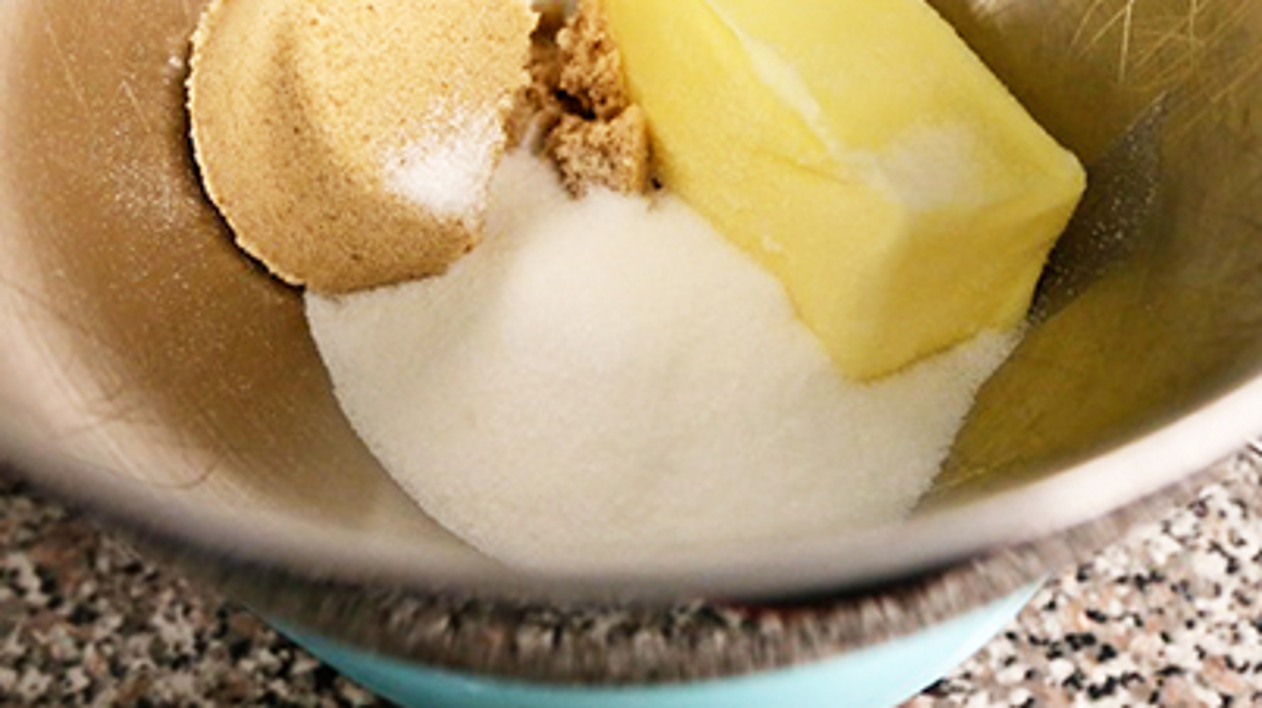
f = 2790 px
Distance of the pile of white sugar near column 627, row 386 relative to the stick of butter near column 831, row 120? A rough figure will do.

About 5 centimetres.

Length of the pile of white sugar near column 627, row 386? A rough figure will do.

Roughly 10 centimetres.

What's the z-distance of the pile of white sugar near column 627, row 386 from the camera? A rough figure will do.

Around 45 centimetres.

